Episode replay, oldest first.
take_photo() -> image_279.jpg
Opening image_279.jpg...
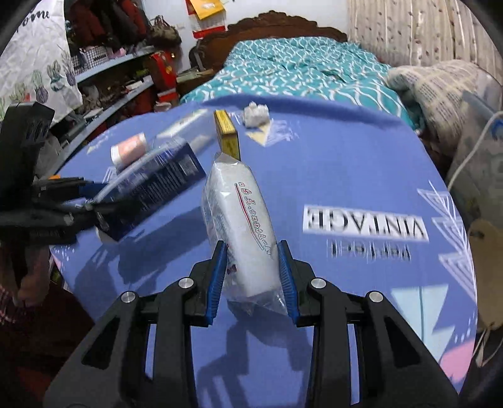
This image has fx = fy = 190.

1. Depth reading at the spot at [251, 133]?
14.7 in.
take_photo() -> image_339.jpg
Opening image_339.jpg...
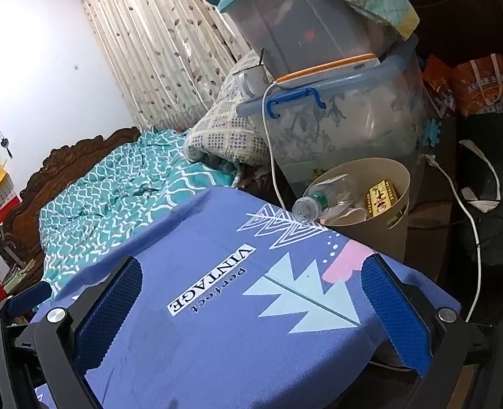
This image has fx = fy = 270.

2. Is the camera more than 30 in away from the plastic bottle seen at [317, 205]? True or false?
False.
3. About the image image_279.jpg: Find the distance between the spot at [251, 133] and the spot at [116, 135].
19.9 in.
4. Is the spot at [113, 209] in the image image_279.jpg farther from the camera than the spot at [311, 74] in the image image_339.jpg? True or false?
False.
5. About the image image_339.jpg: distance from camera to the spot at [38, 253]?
66.4 in.
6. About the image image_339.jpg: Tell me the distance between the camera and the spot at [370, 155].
22.1 in.
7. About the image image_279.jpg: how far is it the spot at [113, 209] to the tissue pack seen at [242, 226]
4.4 in.
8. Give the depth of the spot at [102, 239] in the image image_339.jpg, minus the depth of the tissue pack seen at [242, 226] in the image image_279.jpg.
34.8 in.
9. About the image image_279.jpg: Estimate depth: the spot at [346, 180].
9.6 in.
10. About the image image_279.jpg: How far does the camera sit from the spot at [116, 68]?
43.5 in.
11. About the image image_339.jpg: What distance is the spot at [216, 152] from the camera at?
33.1 in.
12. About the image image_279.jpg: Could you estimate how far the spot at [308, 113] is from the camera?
17.2 in.
